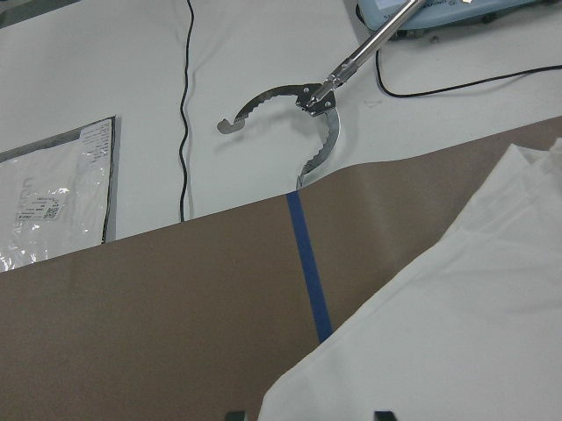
Pick the nearer of point (490, 384) and point (543, 126).
Answer:
Point (490, 384)
Pick the nearer of point (152, 274) and point (50, 126).
Answer:
Point (152, 274)
which one is more distant point (132, 17) or point (515, 273)
Answer:
Point (132, 17)
Depth reading at point (212, 353) in cm? Write numbers in words.
Answer:
Twenty-eight centimetres
I need the actual distance from point (132, 17) to point (152, 274), not the on-screen one. In cm, please. Write numbers in words.
Answer:
Sixty centimetres
